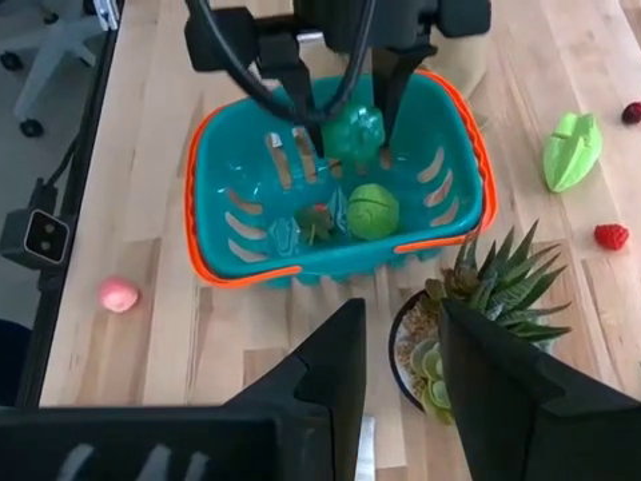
<question>How far away from the viewer does the spot at pixel [156, 330] sit (cm)? Format: JSON</question>
<answer>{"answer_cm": 41}</answer>
<question>Checking: how far is the spot at pixel [589, 336] from my camera right now (cm)? Format: JSON</question>
<answer>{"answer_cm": 34}</answer>
<question>What's the spatial distance between the spot at pixel [589, 336] and the spot at pixel [609, 130] (cm)? Format: JSON</question>
<answer>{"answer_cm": 22}</answer>
<question>The spot at pixel [524, 166] further away than the spot at pixel [31, 166]? Format: JSON</question>
<answer>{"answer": false}</answer>
<question>Camera-to-spot at pixel [289, 241] range (cm)? Format: JSON</question>
<answer>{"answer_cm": 41}</answer>
<question>I need the actual distance from the spot at pixel [289, 241] to the spot at pixel [524, 166], not the on-screen one. Measure in cm. Format: JSON</question>
<answer>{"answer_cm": 24}</answer>
